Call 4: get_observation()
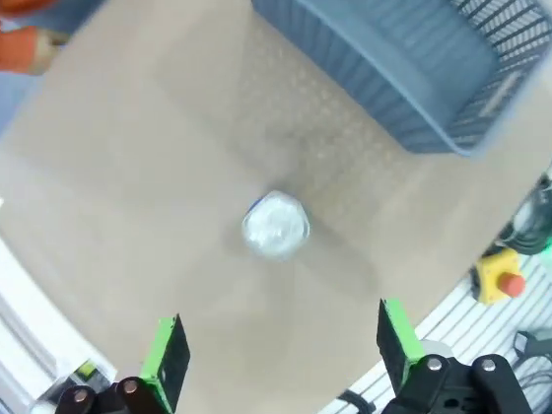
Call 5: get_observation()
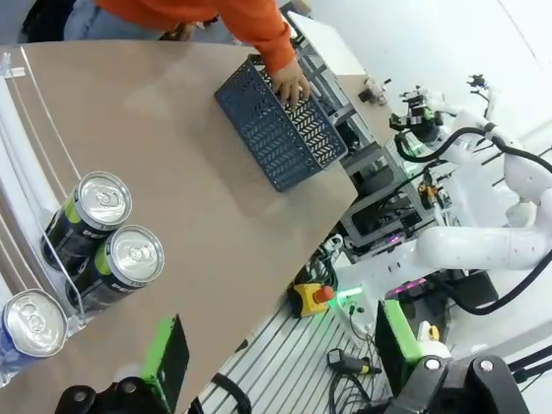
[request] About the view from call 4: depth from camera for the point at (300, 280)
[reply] 0.417 m
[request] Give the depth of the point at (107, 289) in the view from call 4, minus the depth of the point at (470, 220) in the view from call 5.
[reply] -2.006 m
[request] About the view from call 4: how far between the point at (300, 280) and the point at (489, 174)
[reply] 0.282 m
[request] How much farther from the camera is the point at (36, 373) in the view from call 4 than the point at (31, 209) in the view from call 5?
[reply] 0.061 m
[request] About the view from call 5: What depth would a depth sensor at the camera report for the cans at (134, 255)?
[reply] 0.294 m
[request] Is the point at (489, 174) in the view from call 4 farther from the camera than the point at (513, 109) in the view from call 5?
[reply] nope
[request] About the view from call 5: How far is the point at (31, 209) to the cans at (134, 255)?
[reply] 0.189 m
